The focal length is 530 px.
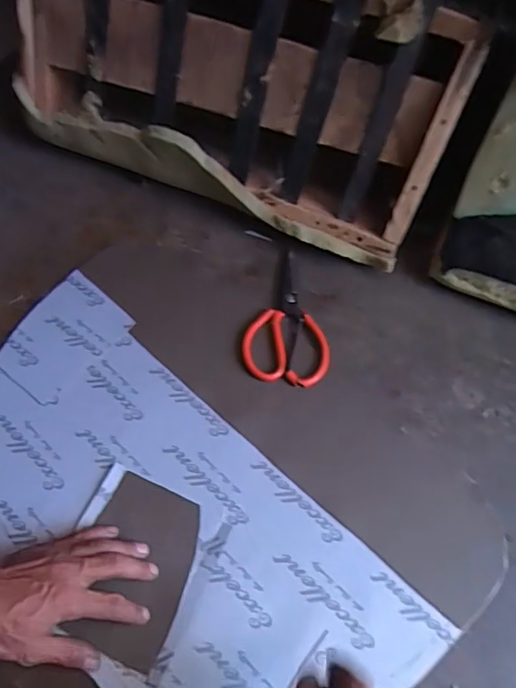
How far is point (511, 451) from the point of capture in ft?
2.011

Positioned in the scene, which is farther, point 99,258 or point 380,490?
point 99,258

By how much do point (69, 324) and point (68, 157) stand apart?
0.279m

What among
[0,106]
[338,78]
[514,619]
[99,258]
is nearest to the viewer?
[514,619]

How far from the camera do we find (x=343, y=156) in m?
0.672

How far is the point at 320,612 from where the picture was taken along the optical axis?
1.677 ft

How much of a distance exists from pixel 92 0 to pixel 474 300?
0.598m

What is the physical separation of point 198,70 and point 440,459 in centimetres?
53.6

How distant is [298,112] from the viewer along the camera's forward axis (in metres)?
0.650

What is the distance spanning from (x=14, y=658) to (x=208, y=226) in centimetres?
52.7

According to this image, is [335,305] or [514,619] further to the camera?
[335,305]

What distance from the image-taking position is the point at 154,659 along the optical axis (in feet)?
1.549

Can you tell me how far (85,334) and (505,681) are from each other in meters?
0.560

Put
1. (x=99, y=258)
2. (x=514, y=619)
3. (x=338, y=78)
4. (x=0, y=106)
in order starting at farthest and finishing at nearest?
(x=0, y=106) → (x=99, y=258) → (x=338, y=78) → (x=514, y=619)

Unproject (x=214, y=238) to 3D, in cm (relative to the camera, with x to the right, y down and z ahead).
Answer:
(-5.8, -14.1, 71.3)

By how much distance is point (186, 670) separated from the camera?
1.554 feet

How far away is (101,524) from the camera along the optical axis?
0.520 metres

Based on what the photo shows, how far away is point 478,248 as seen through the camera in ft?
2.177

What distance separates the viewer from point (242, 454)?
58.1 cm

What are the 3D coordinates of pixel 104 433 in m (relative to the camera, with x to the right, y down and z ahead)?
(-0.169, 0.099, 0.575)

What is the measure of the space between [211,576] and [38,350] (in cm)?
32.4

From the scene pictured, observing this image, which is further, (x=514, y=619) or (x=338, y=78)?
(x=338, y=78)

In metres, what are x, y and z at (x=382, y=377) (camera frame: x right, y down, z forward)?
(0.147, 0.041, 0.642)
